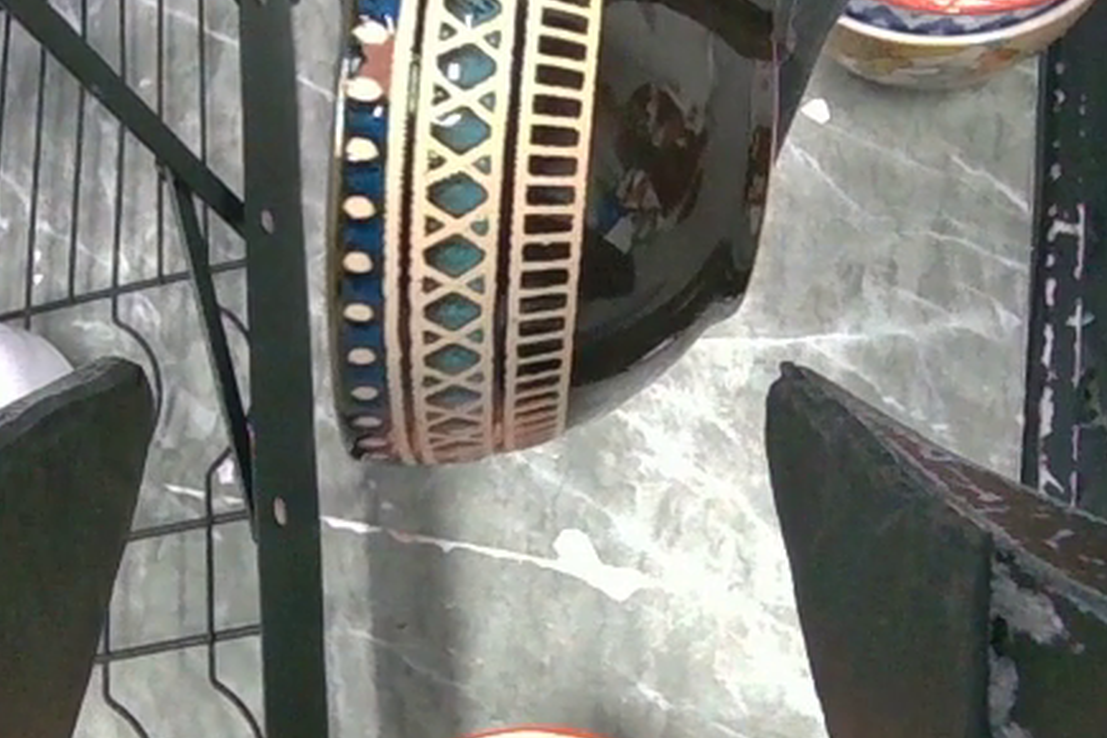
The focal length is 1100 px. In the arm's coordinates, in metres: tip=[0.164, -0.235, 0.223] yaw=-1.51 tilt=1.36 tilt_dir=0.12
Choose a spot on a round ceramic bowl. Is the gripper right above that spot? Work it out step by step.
Round ceramic bowl: at (558, 110)
Where the gripper would land: (453, 380)
Error right in the image ≈ 0.018 m
Error up in the image ≈ 0.028 m
Image right, in the arm's axes = (cos(yaw), sin(yaw)) = (cos(-1.51), sin(-1.51)) = (0.061, -0.998)
Image up, in the arm's axes = (-sin(yaw), cos(yaw)) = (0.998, 0.061)
Move = error right × image right + error up × image up = 0.018 × (0.061, -0.998) + 0.028 × (0.998, 0.061) = (0.029, -0.016) m
Goal = tip + move = (0.164, -0.235) + (0.029, -0.016) = (0.193, -0.251) m
Distance to move = √(0.029² + (-0.016)²) = 0.033 m
Lined up (within 0.02 m)? 0.033 ≥ 0.02, so no
